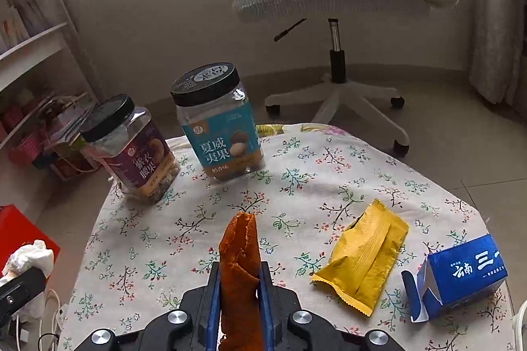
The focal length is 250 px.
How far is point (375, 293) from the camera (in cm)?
21.6
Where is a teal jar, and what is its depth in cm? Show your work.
Location: (219, 127)
Edges: (184, 133), (252, 110)
Apparent size = sqrt((252 - 184)^2 + (133 - 110)^2) = 72 px
Physical size: about 9.3 cm
Depth = focal length * physical size / apparent size = 250 * 9.3 / 72 = 32.3 cm
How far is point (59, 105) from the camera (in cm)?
84.5
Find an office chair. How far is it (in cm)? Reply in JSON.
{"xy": [339, 6], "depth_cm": 35.3}
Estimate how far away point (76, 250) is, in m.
0.78
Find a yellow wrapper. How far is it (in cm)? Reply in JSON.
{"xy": [363, 260], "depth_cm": 23.4}
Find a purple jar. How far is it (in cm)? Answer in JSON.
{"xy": [133, 155], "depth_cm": 33.1}
